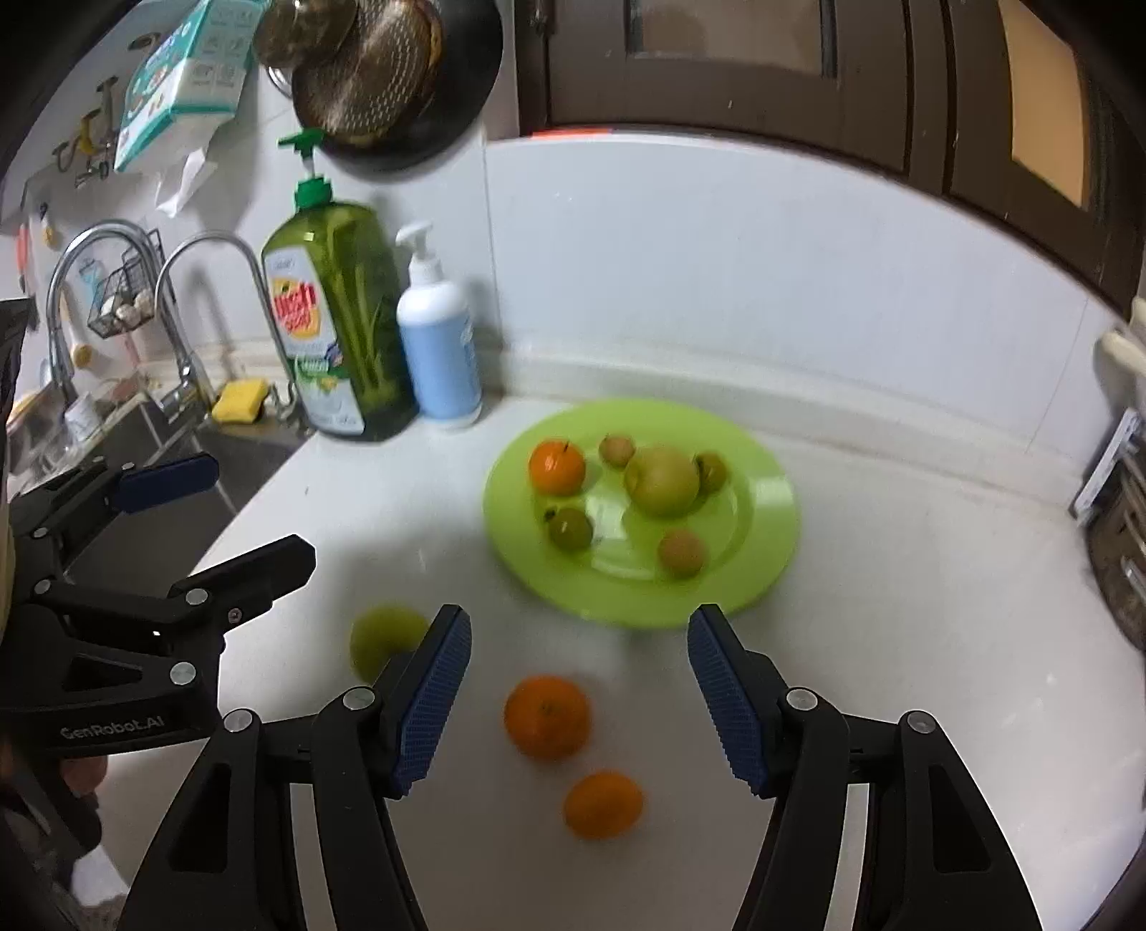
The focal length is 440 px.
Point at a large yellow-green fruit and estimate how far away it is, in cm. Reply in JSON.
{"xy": [384, 632], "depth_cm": 19.4}
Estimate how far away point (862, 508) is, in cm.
30.8
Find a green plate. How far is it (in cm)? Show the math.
Pixel: (750, 525)
Edge pixels: (485, 486), (796, 540)
Size in pixels = sqrt((796 - 485)^2 + (540 - 486)^2) = 316 px
Physical size ≈ 21.5 cm
Depth = focal length * physical size / size in pixels = 440 * 21.5 / 316 = 29.9 cm
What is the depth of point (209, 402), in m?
0.485
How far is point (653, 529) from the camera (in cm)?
29.3
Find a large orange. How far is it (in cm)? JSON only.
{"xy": [546, 715], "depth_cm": 17.6}
